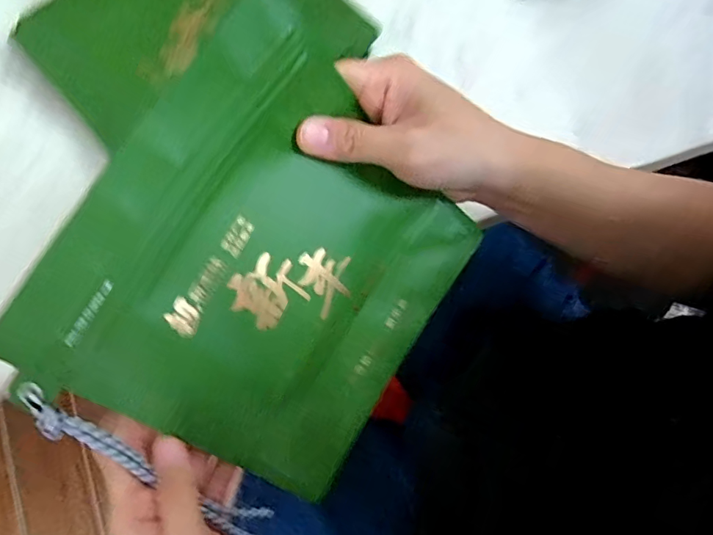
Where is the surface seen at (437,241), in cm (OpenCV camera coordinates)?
(4.8, -1.5, 30.6)

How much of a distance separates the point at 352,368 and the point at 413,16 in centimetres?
36.0

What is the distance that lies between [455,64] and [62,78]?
0.34 meters

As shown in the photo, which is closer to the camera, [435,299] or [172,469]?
[172,469]

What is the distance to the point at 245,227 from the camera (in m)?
0.24

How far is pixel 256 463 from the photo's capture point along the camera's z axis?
0.26 meters

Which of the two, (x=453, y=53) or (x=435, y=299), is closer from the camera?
(x=435, y=299)

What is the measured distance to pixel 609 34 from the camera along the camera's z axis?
0.48 meters

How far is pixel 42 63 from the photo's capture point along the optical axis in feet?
1.17

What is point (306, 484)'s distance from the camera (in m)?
0.27

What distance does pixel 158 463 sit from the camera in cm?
22.2

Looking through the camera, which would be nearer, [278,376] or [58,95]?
[278,376]

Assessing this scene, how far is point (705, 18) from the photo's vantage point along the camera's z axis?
493 mm

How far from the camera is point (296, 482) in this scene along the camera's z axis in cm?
26.7

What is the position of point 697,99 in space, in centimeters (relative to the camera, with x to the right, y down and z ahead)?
(29.4, -14.6, 47.0)

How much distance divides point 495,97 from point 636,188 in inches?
8.04

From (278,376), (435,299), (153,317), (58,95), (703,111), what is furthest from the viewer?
(703,111)

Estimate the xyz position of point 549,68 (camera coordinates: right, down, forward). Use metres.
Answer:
(0.172, -0.180, 0.473)

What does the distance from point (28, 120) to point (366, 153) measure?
12.36 inches

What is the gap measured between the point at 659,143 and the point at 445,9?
0.742ft

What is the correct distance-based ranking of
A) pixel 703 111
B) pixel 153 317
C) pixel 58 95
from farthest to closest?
pixel 703 111, pixel 58 95, pixel 153 317

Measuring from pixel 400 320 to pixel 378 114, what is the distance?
0.399 ft

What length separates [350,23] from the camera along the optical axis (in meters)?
0.39
